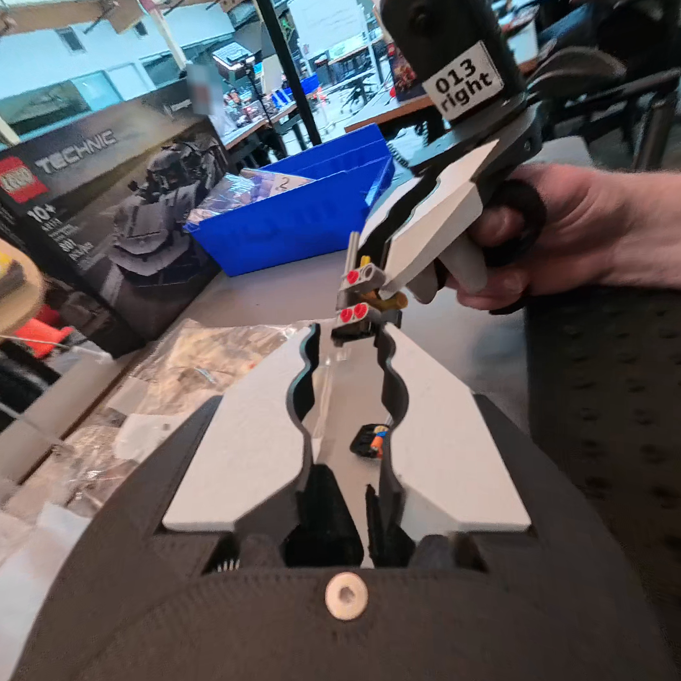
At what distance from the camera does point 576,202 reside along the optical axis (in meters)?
0.188

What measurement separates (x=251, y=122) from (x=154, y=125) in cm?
288.5

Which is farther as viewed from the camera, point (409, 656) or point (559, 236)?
point (559, 236)

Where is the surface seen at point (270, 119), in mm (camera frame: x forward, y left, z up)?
(2782, 546, 1709)

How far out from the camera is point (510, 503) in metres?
0.063

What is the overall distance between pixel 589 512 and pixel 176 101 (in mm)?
743

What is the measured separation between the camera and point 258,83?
2.999 m

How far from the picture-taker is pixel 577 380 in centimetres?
19.6

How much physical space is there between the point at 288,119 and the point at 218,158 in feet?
9.991

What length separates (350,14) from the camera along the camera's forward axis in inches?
172.79

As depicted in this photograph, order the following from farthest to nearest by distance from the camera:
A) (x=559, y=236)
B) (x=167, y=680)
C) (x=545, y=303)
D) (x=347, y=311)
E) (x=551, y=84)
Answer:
(x=551, y=84)
(x=545, y=303)
(x=559, y=236)
(x=347, y=311)
(x=167, y=680)

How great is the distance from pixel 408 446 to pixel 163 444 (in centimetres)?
5.7

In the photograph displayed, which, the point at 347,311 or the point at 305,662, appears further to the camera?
the point at 347,311

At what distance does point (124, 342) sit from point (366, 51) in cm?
593.7

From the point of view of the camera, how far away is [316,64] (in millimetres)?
4934

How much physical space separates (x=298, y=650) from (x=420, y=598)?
0.018m

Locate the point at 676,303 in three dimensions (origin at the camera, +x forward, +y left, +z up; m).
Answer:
(0.210, -0.213, 0.022)

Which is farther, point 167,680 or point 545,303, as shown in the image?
point 545,303

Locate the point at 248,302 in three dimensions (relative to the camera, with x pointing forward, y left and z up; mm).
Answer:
(502, 134, 53)

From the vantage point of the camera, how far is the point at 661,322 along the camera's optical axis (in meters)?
0.205

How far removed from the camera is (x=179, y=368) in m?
0.339

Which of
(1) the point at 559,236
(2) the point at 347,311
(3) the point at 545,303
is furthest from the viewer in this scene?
(3) the point at 545,303

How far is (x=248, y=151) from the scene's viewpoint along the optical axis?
2.695m
